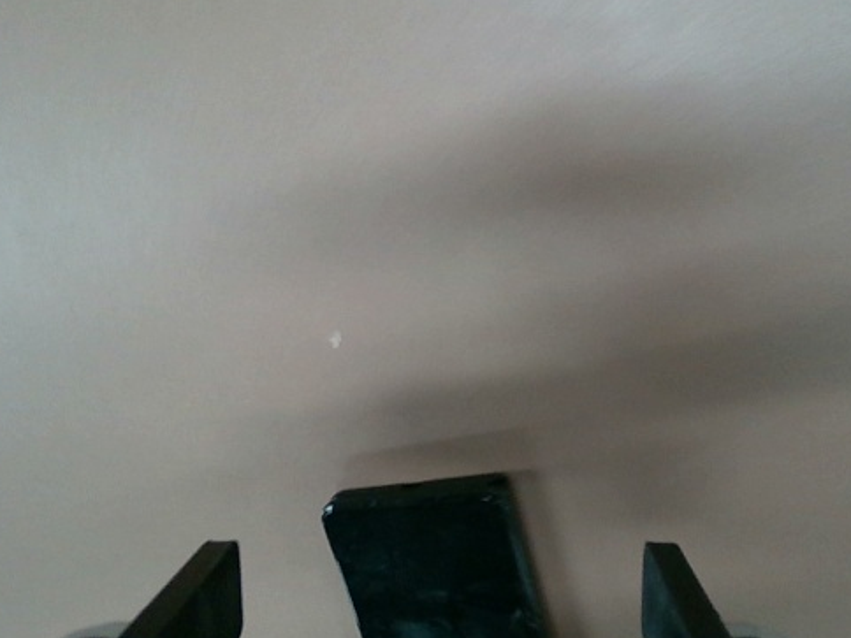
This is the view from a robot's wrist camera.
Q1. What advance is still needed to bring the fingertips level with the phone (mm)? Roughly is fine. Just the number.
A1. 71

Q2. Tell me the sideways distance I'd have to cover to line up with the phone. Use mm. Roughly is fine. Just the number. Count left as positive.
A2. 9

